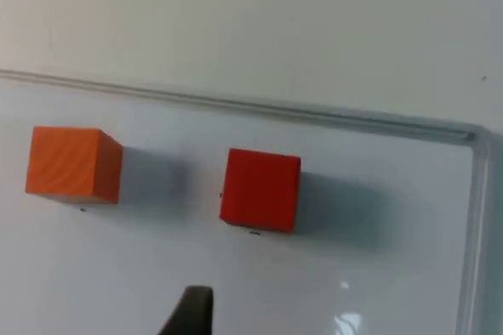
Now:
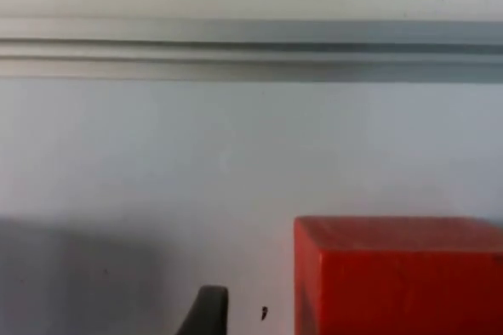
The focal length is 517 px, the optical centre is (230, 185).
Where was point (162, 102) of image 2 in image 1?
[202, 120]
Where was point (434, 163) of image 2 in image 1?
[298, 155]
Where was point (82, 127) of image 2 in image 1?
[171, 125]
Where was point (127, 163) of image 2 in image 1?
[185, 140]
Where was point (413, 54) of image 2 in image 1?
[296, 115]
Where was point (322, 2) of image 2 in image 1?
[266, 93]
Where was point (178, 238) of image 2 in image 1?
[198, 170]
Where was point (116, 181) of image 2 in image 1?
[179, 146]
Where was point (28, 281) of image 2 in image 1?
[140, 178]
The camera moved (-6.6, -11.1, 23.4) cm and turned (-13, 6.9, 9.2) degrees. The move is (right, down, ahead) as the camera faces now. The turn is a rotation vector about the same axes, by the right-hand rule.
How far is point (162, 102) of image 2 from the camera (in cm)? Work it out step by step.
Match in image 1: (202, 120)
Lens distortion: small
With the camera's turn undone = (202, 120) rotated by (13, -6.9, -9.2) degrees = (115, 5)
Shift in y = 5 - 102 = -97 px
Pixels from centre = 5 - 185 = -180 px
Depth = (focal length × move down - pixels from centre × move ahead) / shift = (517 × (-11.1) - (-180) × 23.4) / (-97) = (-5738.7 - (-4212)) / (-97) = -1526.7 / (-97) = 15.7 cm
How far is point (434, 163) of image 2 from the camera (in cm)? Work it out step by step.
Match in image 1: (298, 155)
Lens distortion: small
With the camera's turn undone = (298, 155) rotated by (13, -6.9, -9.2) degrees = (221, 29)
Shift in x = 221 - 434 = -213 px
Pixels from centre = 221 - 230 = -9 px
Depth = (focal length × move right - pixels from centre × move ahead) / shift = (517 × (-6.6) - (-9) × 23.4) / (-213) = (-3412.2 - (-210.6)) / (-213) = -3201.6 / (-213) = 15.0 cm
